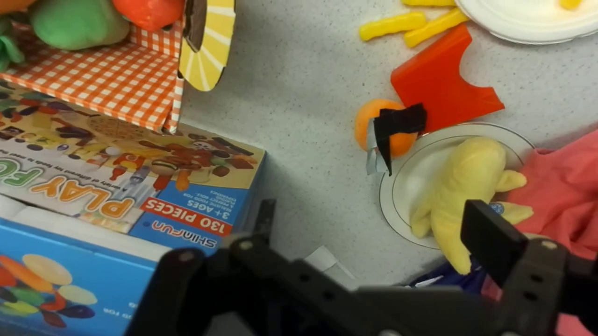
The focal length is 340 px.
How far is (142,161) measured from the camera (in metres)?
0.29

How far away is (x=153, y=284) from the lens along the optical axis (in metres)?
0.10

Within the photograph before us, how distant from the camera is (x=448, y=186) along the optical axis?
0.31 metres

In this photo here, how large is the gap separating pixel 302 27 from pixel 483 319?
0.889ft

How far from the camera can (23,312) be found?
10.58 inches

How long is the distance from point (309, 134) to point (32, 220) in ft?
0.77

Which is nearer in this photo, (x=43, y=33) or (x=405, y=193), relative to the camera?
(x=43, y=33)

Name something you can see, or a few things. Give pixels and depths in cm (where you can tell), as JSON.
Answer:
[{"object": "banana plushie", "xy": [460, 196]}, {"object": "bunched pink cloth", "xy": [565, 187], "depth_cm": 32.4}, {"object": "plate", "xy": [403, 191], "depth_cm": 36.5}]

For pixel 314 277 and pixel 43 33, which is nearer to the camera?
pixel 314 277

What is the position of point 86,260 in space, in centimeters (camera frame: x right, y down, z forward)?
(-13.6, 5.8, 21.8)

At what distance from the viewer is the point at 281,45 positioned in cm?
30.9

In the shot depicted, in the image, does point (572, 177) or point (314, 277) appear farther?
point (572, 177)

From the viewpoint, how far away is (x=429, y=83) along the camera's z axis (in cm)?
28.4

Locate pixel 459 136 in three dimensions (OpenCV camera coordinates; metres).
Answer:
(0.146, -0.030, 0.315)

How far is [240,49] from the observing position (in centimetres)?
31.5

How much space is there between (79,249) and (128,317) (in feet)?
0.23

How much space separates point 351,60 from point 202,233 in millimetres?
195

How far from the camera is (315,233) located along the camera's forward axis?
42.3cm
